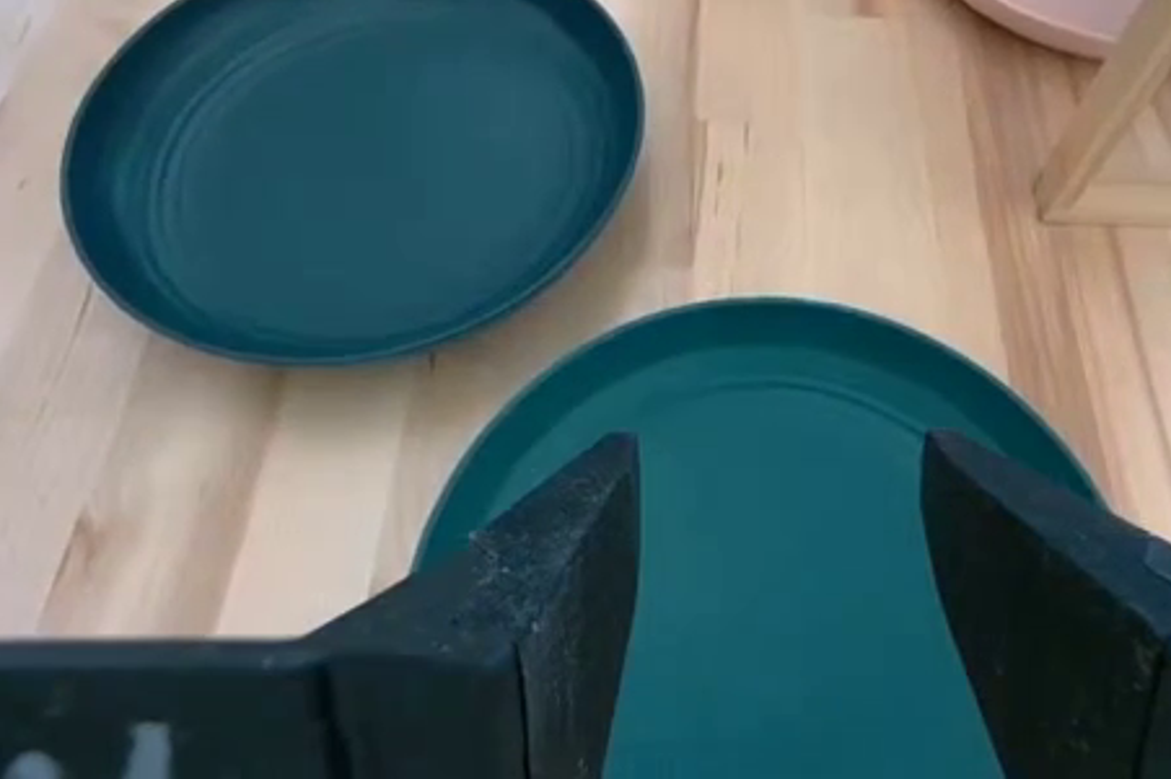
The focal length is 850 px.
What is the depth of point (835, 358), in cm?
27.3
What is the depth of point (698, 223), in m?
0.319
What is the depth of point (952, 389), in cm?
26.4
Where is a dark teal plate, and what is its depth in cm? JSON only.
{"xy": [358, 135], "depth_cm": 32.0}
